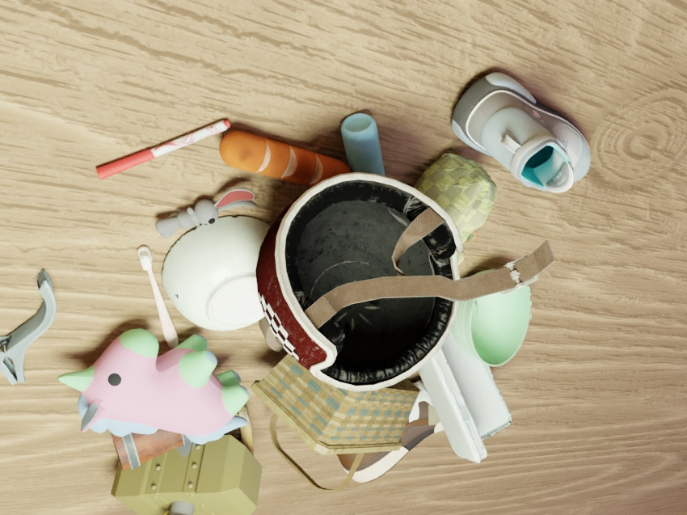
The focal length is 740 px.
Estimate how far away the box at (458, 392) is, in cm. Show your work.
Endpoints: (435, 353), (485, 458)
Physical size ≈ 18.1 cm
Size in the image = √((485 - 435)² + (458 - 353)²) = 116 px
Depth = focal length × physical size / size in the image = 740 × 18.1 / 116 = 115.5 cm
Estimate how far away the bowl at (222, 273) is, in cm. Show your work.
Endpoints: (218, 217), (217, 331)
Physical size ≈ 13.5 cm
Size in the image = √((218 - 217)² + (331 - 217)²) = 114 px
Depth = focal length × physical size / size in the image = 740 × 13.5 / 114 = 87.6 cm
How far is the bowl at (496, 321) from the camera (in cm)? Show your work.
Endpoints: (493, 293), (493, 367)
Physical size ≈ 11.2 cm
Size in the image = 367 - 293 = 74 px
Depth = focal length × physical size / size in the image = 740 × 11.2 / 74 = 112.0 cm
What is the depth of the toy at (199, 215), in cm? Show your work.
Endpoints: (156, 229), (254, 195)
Physical size ≈ 11.5 cm
Size in the image = √((254 - 156)² + (229 - 195)²) = 104 px
Depth = focal length × physical size / size in the image = 740 × 11.5 / 104 = 81.8 cm
